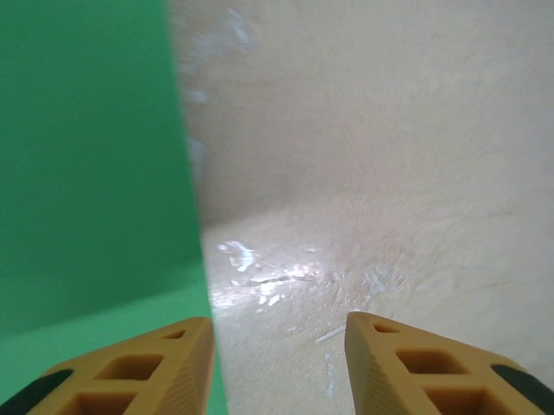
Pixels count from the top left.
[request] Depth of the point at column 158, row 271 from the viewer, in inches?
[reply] 4.6in
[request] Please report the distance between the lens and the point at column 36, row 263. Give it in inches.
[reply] 4.0in
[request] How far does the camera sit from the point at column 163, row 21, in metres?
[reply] 0.102m
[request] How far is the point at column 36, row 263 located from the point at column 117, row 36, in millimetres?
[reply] 72mm
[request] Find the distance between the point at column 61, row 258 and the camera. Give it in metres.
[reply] 0.104m
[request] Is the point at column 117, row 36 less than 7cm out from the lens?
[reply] no
